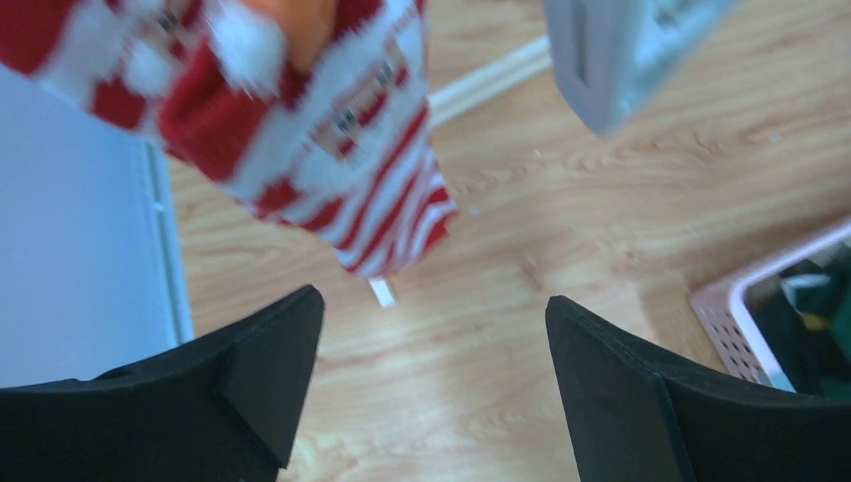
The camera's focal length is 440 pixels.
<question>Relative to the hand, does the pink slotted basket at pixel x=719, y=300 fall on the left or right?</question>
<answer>right</answer>
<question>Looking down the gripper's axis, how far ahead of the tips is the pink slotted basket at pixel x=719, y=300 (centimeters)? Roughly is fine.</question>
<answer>about 10 cm</answer>
